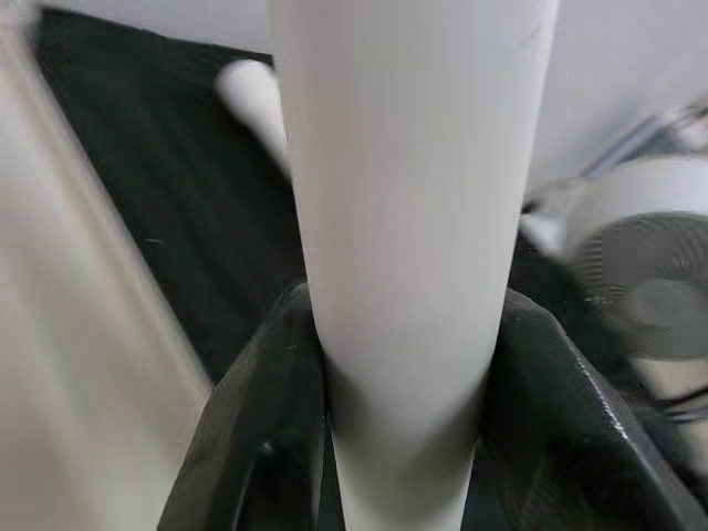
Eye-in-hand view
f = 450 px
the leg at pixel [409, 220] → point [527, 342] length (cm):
2.7
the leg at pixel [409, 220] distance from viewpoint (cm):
5.5
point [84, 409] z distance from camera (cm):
17.9
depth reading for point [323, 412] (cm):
6.7
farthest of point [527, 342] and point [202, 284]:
point [202, 284]
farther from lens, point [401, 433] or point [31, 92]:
point [31, 92]
